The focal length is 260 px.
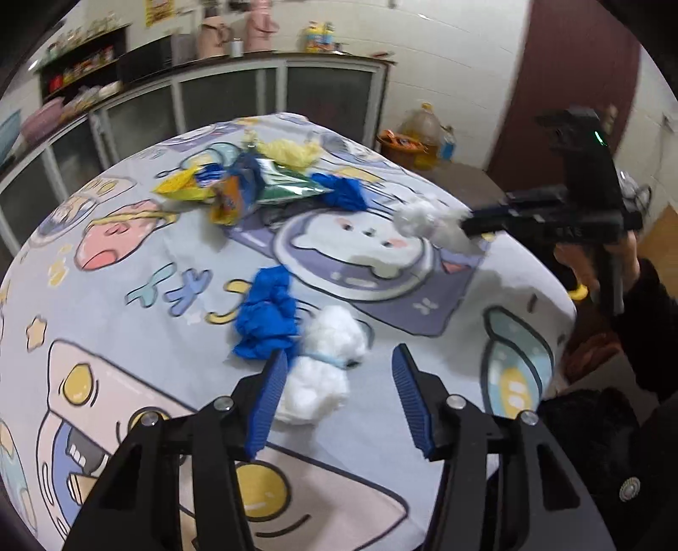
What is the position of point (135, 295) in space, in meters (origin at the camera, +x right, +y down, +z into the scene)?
(-0.209, 0.007, 0.208)

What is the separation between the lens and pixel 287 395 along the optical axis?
14.7 centimetres

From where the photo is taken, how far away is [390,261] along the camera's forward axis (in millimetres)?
273

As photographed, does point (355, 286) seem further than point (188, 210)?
No

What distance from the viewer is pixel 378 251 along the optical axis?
0.281 m

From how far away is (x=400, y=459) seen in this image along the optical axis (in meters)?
0.146

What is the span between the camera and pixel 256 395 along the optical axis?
3.25 inches

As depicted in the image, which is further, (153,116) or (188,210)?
(153,116)

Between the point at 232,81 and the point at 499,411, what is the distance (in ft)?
4.932

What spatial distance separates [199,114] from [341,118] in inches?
30.39

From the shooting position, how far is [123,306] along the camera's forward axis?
0.647 feet

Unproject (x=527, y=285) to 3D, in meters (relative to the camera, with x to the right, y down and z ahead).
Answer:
(0.237, -0.005, 0.267)

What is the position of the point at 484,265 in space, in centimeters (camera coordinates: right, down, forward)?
(17.6, -2.8, 28.0)

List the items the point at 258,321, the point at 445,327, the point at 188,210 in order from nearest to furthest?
the point at 258,321 → the point at 445,327 → the point at 188,210

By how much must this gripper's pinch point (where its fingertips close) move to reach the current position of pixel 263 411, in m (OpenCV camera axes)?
(-0.027, 0.009, -0.048)

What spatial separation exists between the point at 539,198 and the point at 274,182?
290mm

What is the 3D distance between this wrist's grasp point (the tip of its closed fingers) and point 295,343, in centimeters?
5.7

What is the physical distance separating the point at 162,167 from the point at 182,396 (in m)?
0.445

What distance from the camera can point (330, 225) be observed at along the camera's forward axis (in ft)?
0.992

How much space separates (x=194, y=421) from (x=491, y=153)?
2526 millimetres

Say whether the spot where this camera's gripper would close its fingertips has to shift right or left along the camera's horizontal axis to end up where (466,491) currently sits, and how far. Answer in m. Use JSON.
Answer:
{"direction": "right", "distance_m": 0.030}

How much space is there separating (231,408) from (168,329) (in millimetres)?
165

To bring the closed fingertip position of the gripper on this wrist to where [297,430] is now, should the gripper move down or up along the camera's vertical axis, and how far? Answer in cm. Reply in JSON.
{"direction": "down", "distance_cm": 6.1}

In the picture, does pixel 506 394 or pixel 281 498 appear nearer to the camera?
pixel 281 498

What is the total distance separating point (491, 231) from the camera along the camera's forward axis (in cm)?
19.0

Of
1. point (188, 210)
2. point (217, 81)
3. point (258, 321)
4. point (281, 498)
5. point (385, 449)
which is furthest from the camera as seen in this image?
point (217, 81)

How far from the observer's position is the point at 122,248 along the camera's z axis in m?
0.244
